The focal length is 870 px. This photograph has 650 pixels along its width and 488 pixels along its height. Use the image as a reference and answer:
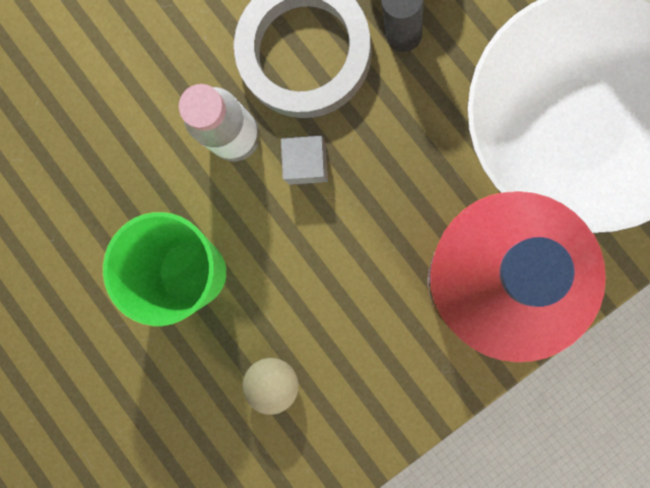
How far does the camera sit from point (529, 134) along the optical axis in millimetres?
677

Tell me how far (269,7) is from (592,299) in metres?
0.377

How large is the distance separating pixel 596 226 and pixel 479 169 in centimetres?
10.8

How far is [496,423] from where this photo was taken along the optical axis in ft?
4.449

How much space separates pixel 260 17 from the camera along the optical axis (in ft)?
2.250

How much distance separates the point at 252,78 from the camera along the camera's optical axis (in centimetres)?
68.4

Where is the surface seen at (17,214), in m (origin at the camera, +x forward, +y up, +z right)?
(0.723, 0.025, -0.255)

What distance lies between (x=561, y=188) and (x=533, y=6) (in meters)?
0.138

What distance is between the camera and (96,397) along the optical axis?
0.706 metres

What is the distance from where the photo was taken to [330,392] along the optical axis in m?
0.686

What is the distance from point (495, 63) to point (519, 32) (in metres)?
0.029

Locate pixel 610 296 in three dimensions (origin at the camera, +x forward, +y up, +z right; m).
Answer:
(0.668, -0.040, 0.220)

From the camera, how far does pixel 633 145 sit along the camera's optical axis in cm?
66.7

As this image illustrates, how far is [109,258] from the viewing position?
61.6 centimetres

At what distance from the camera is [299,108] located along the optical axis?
0.678 metres

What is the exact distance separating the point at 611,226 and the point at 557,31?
0.514 feet

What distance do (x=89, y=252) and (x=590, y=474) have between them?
932 mm

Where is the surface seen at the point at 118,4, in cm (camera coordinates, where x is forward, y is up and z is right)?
(72.4, 19.9, -17.2)
